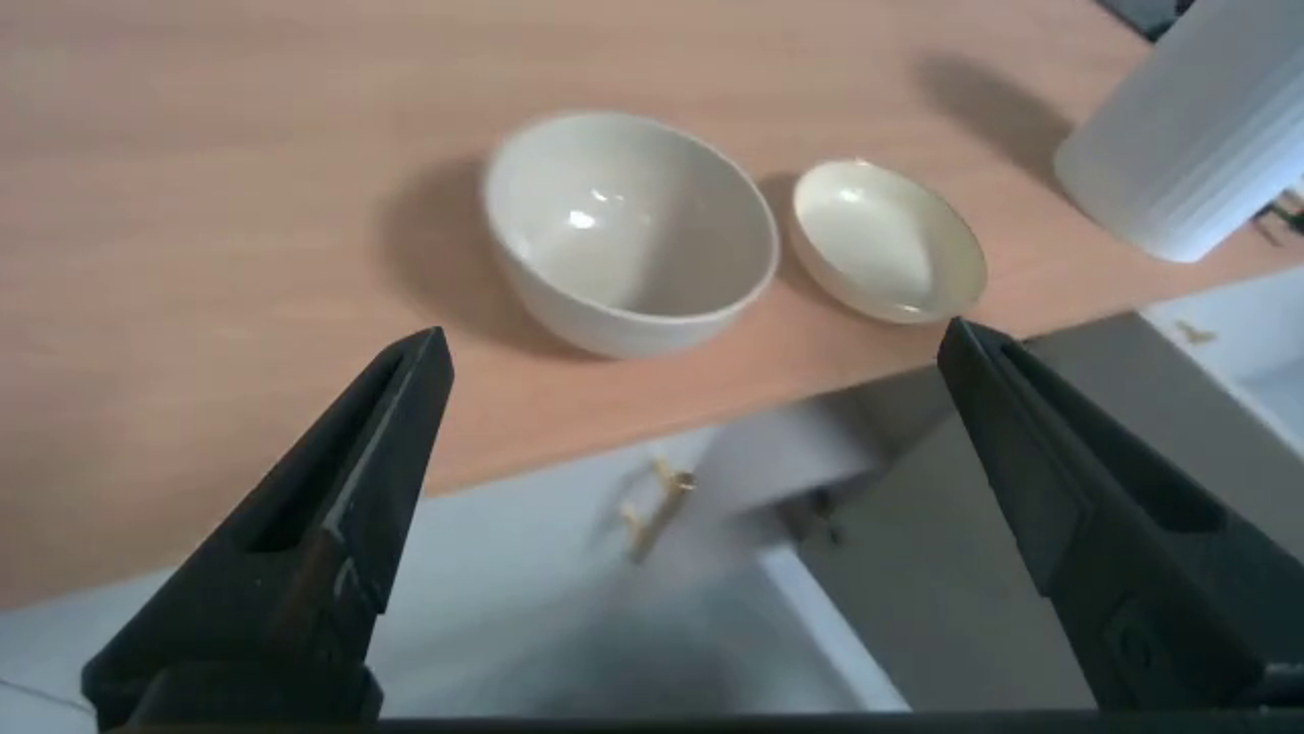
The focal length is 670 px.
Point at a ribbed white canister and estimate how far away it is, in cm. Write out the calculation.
Pixel: (1201, 113)
Edges: (1146, 63), (1284, 189)
Size in the image = √((1284 − 1146)² + (189 − 63)²) = 187 px
Physical size ≈ 13.4 cm
Depth = focal length × physical size / size in the image = 670 × 13.4 / 187 = 48.0 cm
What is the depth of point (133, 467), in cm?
24.5
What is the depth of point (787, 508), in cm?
102.7
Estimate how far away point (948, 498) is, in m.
0.740
